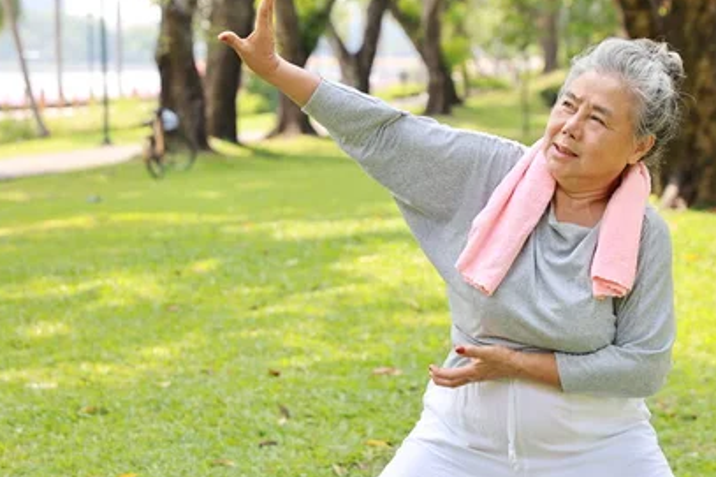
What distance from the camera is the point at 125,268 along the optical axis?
9725mm

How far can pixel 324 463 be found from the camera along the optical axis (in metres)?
5.28

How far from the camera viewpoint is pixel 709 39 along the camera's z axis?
1211cm

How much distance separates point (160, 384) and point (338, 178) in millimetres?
12073

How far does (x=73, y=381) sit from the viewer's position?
6.56m

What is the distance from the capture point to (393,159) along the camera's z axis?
3100 millimetres

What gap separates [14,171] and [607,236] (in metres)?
19.0

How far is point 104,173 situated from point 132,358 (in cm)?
1316

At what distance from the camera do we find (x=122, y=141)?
31.1 m

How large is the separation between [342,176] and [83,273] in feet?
31.1

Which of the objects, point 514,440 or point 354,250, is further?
point 354,250

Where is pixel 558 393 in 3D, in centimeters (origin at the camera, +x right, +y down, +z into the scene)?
(46, 36, 298)

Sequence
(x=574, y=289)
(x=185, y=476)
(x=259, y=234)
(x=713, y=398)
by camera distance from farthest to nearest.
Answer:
1. (x=259, y=234)
2. (x=713, y=398)
3. (x=185, y=476)
4. (x=574, y=289)

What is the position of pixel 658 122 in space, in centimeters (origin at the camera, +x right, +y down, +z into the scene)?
(70, -27, 301)

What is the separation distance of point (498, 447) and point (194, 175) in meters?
16.3

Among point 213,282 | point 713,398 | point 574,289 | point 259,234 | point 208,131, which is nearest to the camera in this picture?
point 574,289

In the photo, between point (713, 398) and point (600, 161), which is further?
point (713, 398)

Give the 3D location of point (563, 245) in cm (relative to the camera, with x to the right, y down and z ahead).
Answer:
(48, 2, 301)

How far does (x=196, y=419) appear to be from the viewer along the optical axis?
19.2 ft

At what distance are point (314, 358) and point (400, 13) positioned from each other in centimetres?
2895

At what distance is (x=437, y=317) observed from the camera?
8.07m

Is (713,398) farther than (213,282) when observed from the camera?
No

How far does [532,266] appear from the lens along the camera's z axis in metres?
2.99
